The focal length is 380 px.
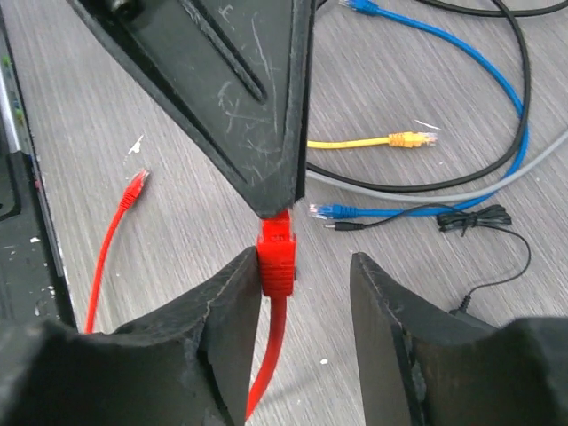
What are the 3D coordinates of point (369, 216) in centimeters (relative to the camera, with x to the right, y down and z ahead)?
(7.7, 0.3, 34.0)

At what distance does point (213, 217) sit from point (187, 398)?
0.310m

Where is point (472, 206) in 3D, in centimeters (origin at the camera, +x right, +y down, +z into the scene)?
(17.3, -0.6, 33.9)

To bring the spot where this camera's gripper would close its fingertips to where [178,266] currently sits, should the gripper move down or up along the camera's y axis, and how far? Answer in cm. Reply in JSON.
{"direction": "down", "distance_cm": 3.2}

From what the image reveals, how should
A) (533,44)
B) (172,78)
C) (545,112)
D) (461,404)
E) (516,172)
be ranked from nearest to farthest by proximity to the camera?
(461,404)
(172,78)
(516,172)
(545,112)
(533,44)

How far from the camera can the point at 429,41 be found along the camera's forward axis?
395 millimetres

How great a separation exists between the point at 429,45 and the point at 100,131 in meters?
0.358

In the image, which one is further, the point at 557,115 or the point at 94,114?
the point at 94,114

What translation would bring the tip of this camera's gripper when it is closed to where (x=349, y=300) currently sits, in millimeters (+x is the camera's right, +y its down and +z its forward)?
(49, 58, 179)

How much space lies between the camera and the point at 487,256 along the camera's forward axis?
1.062 feet

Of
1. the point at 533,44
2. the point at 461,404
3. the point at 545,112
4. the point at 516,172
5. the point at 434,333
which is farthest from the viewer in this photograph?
the point at 533,44

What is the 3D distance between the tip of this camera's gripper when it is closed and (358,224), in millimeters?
203

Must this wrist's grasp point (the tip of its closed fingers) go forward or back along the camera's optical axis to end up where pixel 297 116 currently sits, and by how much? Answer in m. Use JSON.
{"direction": "back", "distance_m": 0.040}

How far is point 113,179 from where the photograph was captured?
0.395 metres

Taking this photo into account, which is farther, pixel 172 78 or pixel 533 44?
pixel 533 44

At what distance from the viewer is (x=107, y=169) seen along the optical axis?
0.400m

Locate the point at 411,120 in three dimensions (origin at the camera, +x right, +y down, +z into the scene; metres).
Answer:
(0.126, -0.092, 0.372)

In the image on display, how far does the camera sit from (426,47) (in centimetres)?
39.4

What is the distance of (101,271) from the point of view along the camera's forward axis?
1.175 feet

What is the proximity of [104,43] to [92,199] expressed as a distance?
0.326 metres

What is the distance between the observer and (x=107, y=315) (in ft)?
1.163

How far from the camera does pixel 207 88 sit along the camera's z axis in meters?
0.110

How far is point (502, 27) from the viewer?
0.389 m

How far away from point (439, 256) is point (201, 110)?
0.279 metres

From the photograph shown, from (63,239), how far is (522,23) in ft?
1.697

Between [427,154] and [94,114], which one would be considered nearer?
[427,154]
